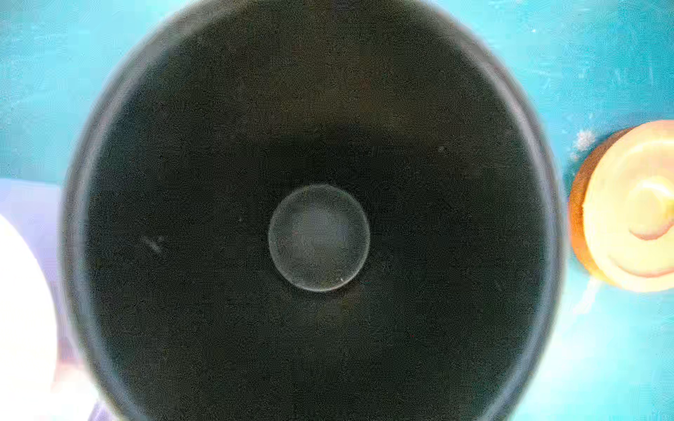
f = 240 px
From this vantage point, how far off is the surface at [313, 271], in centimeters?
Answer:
14.0 centimeters
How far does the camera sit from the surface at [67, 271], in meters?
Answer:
0.045 meters
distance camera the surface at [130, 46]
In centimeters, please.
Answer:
15.0 centimeters
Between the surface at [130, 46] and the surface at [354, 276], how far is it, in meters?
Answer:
0.195 meters
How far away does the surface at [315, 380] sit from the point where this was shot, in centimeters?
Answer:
8.0 centimeters
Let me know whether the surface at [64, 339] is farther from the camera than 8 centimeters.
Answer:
Yes
